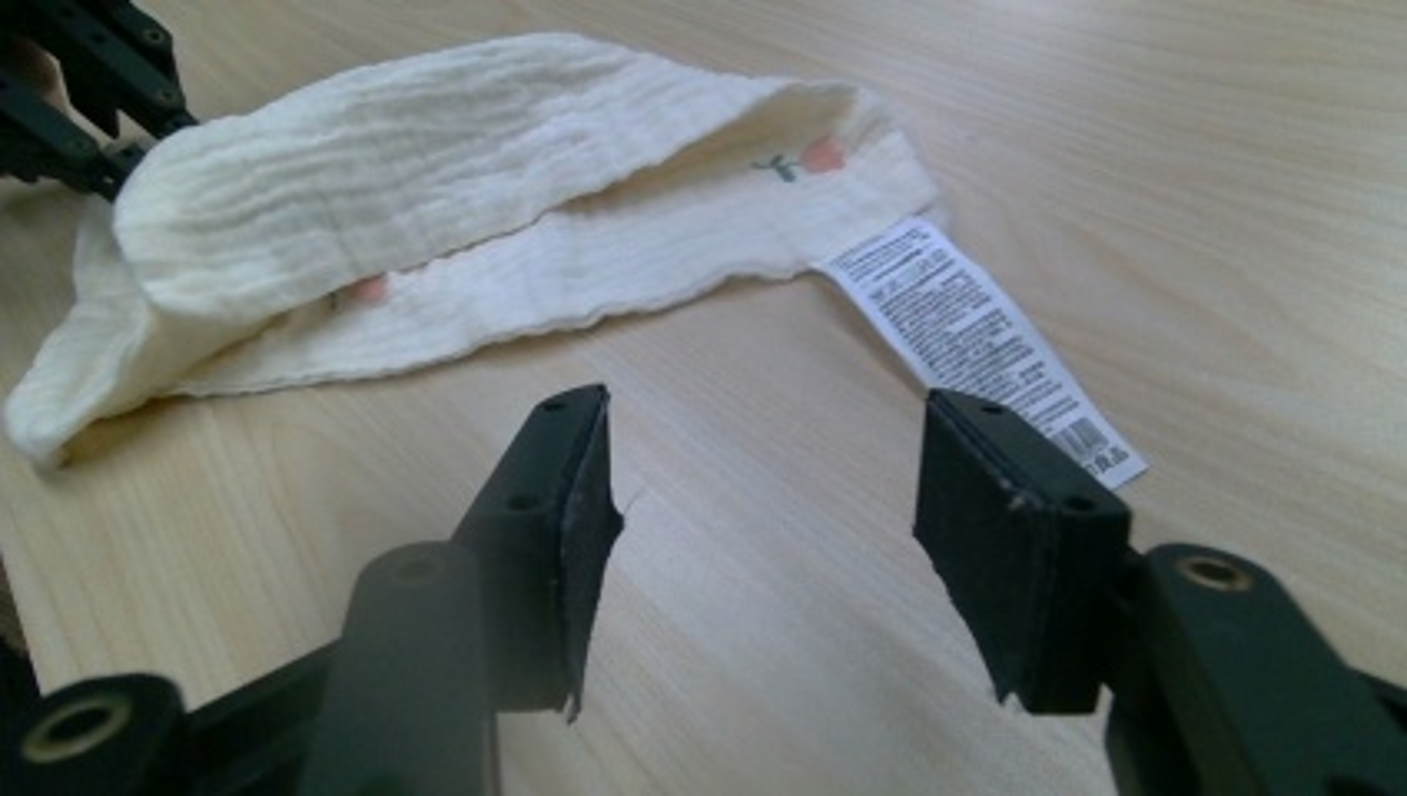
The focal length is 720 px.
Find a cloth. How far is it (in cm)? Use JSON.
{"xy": [499, 190], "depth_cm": 23.0}
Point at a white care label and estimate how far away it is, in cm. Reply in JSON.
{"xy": [970, 343], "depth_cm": 17.6}
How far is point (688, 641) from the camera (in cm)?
14.4
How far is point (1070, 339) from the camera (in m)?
0.173
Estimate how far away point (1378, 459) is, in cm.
14.4
